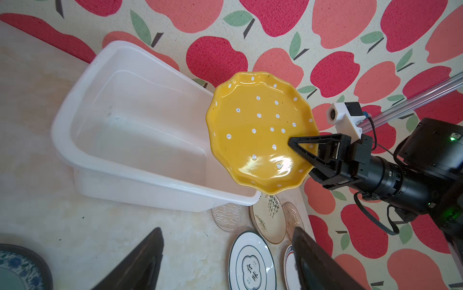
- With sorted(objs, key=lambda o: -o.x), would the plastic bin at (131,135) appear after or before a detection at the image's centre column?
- after
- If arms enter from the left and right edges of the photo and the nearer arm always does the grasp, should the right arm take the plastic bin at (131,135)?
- no
